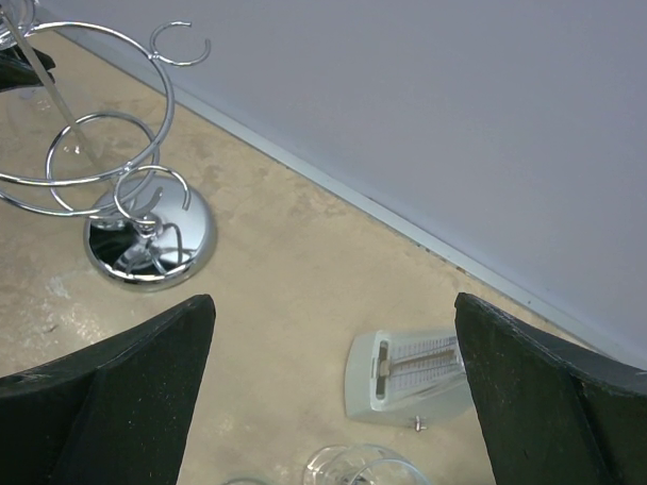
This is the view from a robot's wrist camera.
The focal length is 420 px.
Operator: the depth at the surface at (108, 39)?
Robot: ~62.8 centimetres
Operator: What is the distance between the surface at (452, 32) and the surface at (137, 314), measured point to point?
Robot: ~42.7 centimetres
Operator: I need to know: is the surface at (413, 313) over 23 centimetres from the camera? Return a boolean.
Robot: true
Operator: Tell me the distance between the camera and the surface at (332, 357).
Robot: ~48.0 centimetres
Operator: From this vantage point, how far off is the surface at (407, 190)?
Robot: ~54.7 centimetres
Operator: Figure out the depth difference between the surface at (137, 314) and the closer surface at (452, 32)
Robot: ~11.0 centimetres
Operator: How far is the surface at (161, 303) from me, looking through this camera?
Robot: ~47.8 centimetres
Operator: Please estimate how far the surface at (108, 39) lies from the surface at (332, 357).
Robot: ~56.2 centimetres
